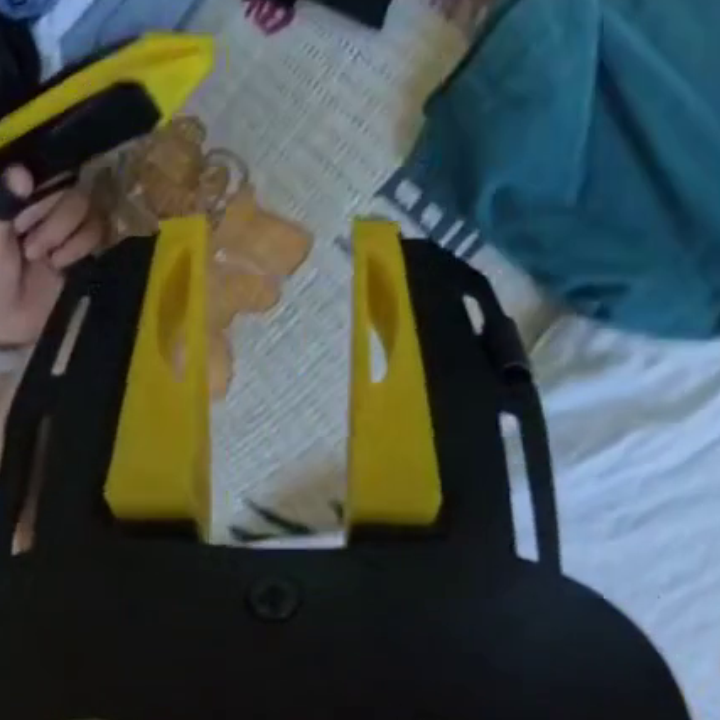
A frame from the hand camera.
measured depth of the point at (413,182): 179 millimeters
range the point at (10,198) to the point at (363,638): 191 millimeters
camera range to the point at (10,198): 147 millimeters
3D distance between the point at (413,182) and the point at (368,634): 164 millimeters
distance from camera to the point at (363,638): 51 millimeters
